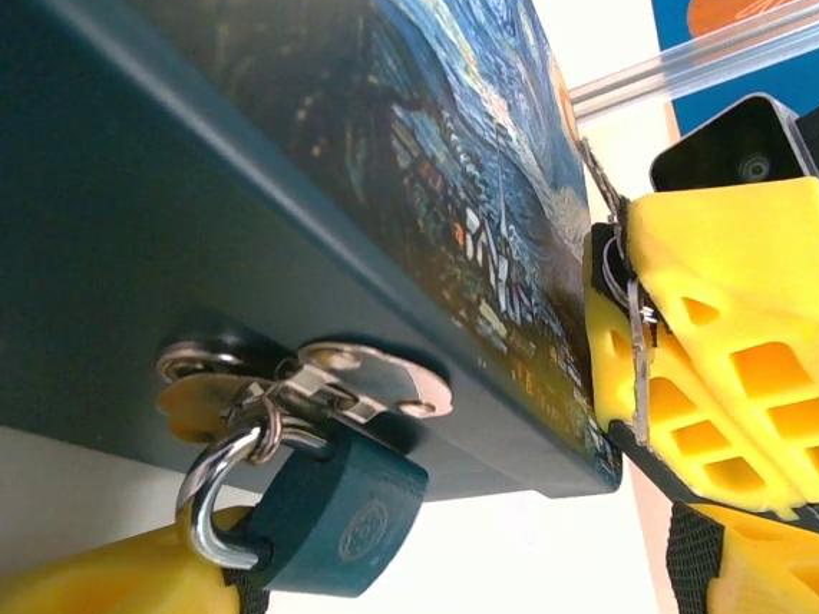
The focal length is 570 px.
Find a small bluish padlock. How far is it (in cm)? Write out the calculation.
Position in the image: (337, 504)
Opposite edges: (278, 589), (386, 449)
Size in pixels = sqrt((386 - 278)^2 + (589 - 449)^2) = 177 px
Physical size: about 2.4 cm
Distance from the camera = focal length * physical size / size in pixels = 570 * 2.4 / 177 = 7.7 cm
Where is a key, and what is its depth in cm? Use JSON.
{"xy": [641, 376], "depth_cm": 9.5}
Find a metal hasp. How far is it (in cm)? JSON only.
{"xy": [309, 382], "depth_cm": 6.6}
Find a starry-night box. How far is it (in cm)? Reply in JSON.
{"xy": [431, 167], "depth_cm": 6.8}
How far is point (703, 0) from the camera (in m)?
0.572
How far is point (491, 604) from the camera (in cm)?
21.8
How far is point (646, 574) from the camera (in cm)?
53.2
